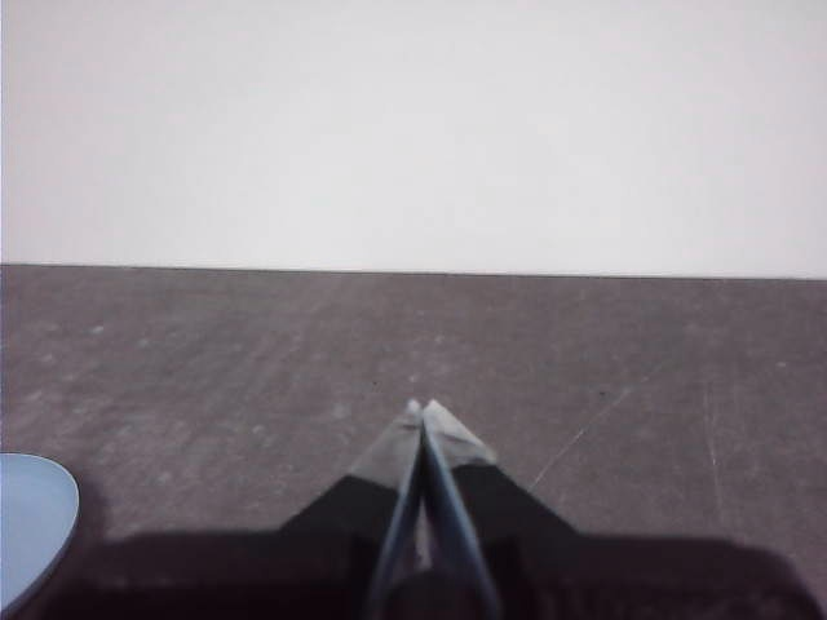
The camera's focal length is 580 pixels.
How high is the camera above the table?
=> ~333 mm
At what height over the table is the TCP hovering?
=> ~250 mm
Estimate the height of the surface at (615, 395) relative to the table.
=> ~0 mm
